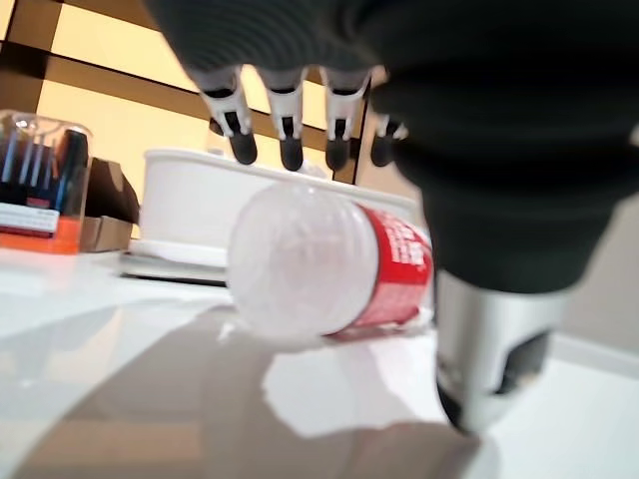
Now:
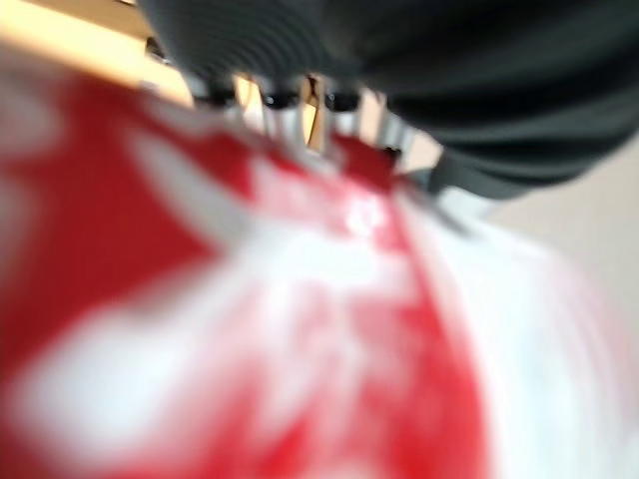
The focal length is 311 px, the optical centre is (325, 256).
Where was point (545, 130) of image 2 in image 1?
on the gripper
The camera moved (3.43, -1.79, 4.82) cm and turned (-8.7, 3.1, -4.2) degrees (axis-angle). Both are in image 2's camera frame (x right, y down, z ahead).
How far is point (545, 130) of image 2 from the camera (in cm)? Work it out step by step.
In image 1: it moves with the camera, so can't triangulate
Depth by eye ~ 4.8 cm
